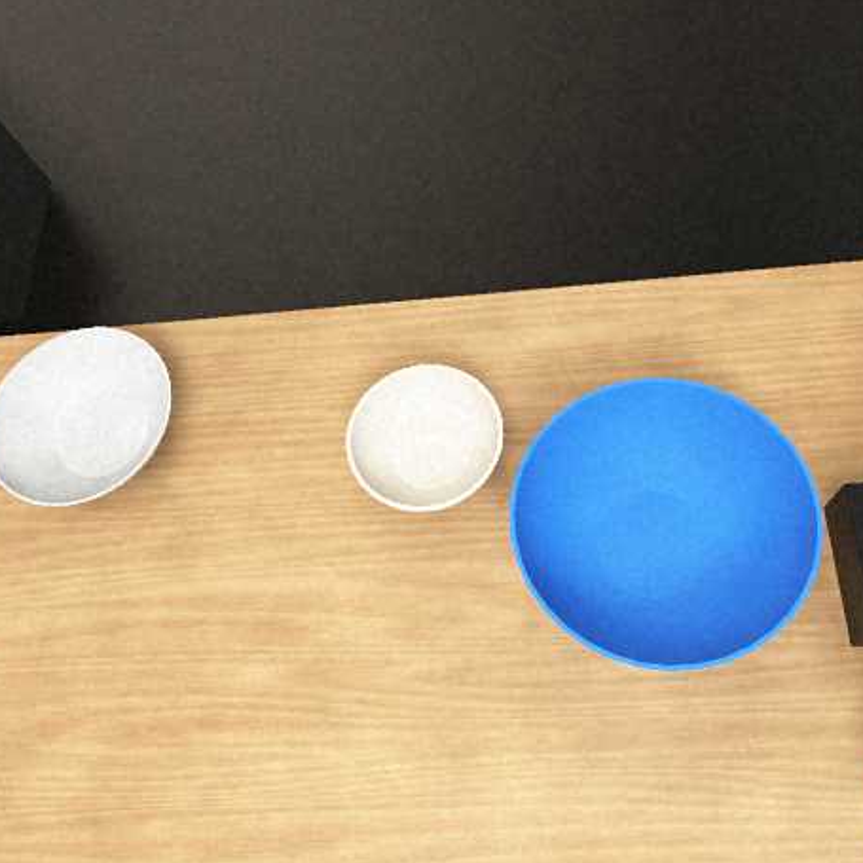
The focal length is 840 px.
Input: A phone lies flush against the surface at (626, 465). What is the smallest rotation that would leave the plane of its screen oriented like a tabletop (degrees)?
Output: 38 degrees.
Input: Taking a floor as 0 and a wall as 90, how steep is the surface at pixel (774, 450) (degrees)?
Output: 73 degrees.
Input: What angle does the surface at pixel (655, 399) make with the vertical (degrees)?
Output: 19 degrees.
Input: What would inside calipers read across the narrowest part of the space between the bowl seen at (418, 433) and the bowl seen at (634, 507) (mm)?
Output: 30 mm.
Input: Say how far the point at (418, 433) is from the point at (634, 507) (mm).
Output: 158 mm.
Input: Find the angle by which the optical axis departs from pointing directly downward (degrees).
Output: 25 degrees.
